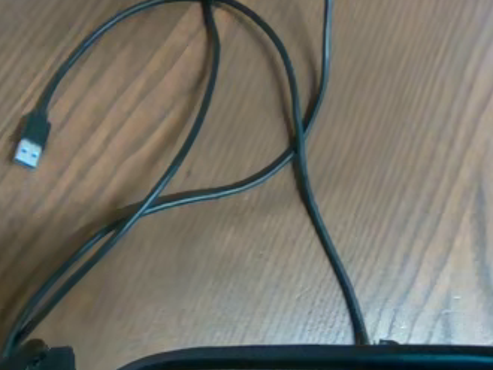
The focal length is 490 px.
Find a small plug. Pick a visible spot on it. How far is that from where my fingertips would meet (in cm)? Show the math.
Where the fingertips would meet: at (210, 367), depth: about 9.5 cm
Small plug: at (35, 136), depth: about 27.0 cm
Forward = object depth - fingertip depth = 27.0 - 9.5 = 17.5 cm
Right of the fingertips: about -10.0 cm
Down from the fingertips: about -6.7 cm
Total distance = sqrt(forward^2 + right^2 + down^2) = sqrt(17.5^2 + (-10.0)^2 + (-6.7)^2) = 21.2 cm
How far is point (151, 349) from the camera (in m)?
0.250
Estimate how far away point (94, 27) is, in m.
0.303
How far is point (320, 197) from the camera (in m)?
0.284
